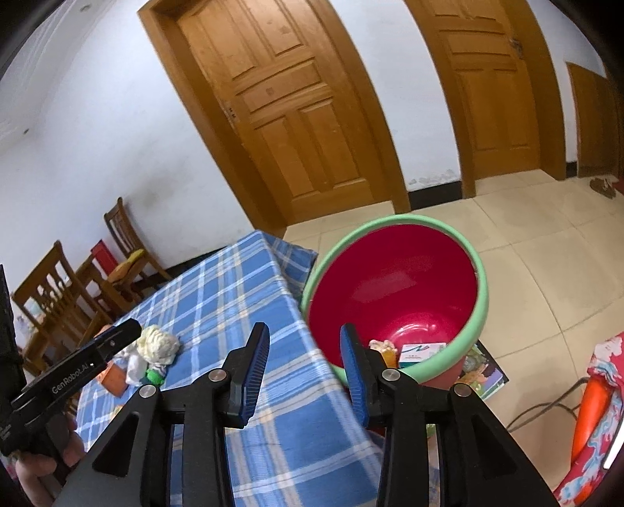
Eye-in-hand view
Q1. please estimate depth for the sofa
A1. I can't answer that: there isn't a sofa in the photo.

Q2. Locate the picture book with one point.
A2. (483, 374)

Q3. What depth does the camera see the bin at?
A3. 19.1 centimeters.

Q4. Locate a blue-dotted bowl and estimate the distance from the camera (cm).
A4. I'd need a view that shows the blue-dotted bowl, and this one doesn't.

